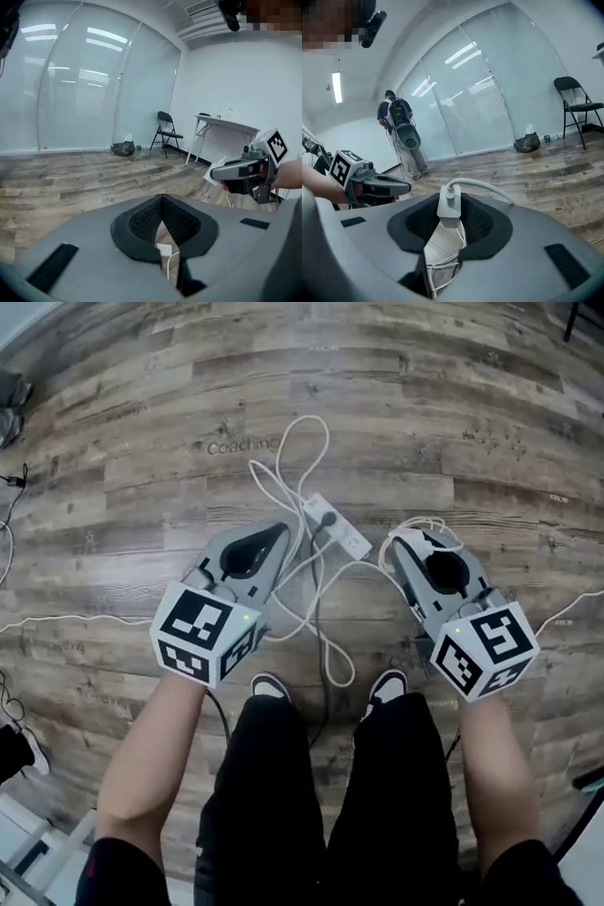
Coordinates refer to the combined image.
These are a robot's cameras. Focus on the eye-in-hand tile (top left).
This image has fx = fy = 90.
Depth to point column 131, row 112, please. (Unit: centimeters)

142.8

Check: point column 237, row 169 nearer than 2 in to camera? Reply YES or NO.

NO

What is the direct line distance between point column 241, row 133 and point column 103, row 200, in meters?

1.872

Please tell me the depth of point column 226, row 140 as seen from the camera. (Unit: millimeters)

1165

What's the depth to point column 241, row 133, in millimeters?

963

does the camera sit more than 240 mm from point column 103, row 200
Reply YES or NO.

YES

